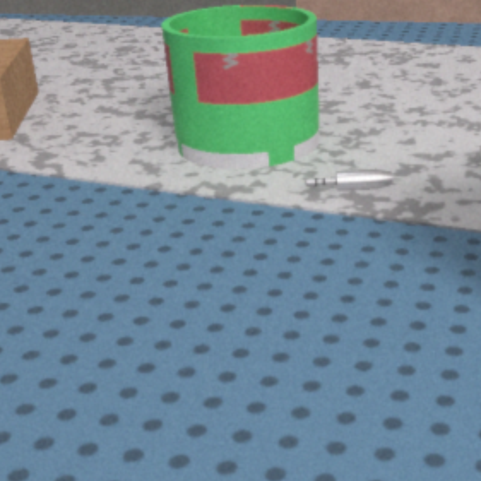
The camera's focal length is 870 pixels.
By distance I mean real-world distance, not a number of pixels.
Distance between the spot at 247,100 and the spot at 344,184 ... 6 cm
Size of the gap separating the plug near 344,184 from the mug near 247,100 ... 4 cm
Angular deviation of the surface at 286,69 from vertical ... 0°
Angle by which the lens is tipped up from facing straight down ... 64°
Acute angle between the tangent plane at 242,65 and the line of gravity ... 0°
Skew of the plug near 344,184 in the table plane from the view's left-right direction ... 1°
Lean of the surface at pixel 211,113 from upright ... 1°
